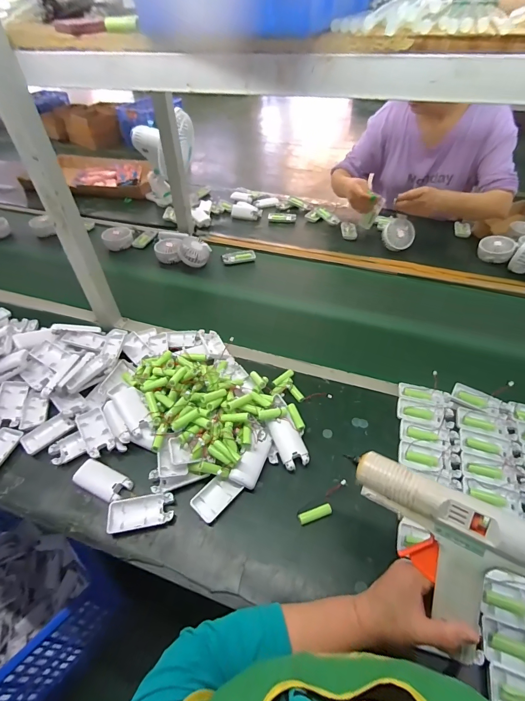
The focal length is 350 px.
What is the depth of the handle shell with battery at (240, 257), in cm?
104.2
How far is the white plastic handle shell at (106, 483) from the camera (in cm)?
56.1
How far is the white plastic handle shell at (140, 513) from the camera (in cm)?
53.0
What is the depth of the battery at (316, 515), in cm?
52.2
